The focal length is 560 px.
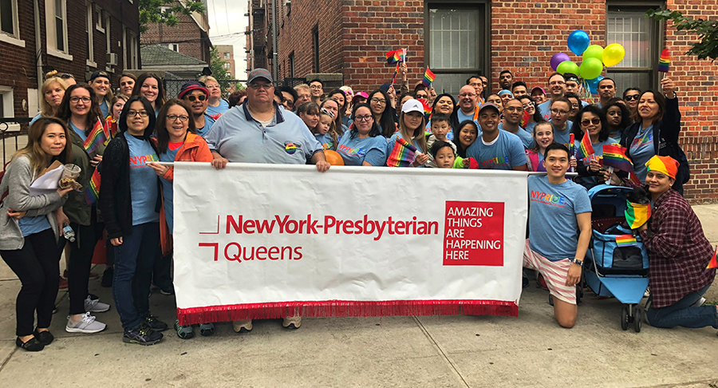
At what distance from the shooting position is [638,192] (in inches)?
179

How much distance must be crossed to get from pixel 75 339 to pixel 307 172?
7.13 feet

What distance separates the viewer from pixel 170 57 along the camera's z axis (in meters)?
37.3

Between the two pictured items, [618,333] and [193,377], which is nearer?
[193,377]

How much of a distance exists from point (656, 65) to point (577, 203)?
6430 mm

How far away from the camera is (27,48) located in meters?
12.9

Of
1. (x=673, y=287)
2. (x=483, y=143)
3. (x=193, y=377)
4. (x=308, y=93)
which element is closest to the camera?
(x=193, y=377)

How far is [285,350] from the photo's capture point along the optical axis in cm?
406

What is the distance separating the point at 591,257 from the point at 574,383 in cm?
146

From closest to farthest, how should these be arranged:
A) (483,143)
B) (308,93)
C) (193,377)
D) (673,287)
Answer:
(193,377)
(673,287)
(483,143)
(308,93)

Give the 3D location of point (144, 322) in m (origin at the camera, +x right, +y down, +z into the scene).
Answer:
(-1.65, 0.98, 4.32)

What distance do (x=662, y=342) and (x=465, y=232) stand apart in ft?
5.43

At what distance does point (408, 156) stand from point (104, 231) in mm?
3056

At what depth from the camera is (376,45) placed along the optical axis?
28.1ft

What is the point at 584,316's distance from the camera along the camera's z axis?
4.79 m

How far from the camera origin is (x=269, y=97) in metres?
4.37

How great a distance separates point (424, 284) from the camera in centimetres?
458

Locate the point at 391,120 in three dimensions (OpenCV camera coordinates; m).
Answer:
(0.32, -0.72, 5.58)

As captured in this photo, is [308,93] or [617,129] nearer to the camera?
[617,129]

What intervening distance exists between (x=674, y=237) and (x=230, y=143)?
3508 millimetres

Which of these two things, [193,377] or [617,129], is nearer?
[193,377]

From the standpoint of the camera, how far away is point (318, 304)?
442cm

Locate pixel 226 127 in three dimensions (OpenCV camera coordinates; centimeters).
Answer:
(-104, -53, 443)
